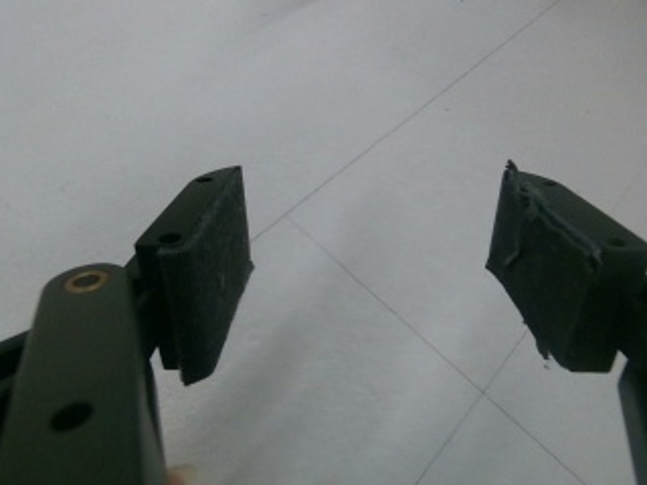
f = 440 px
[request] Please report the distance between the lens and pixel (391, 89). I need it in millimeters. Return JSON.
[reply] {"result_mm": 206}
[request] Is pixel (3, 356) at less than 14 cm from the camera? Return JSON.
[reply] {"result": true}
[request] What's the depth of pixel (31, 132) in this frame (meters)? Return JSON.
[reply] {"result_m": 0.178}
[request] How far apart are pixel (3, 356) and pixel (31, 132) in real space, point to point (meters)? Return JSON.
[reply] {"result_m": 0.140}
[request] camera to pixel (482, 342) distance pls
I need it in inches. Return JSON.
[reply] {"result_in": 5.9}
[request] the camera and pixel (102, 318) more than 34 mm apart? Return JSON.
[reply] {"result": true}
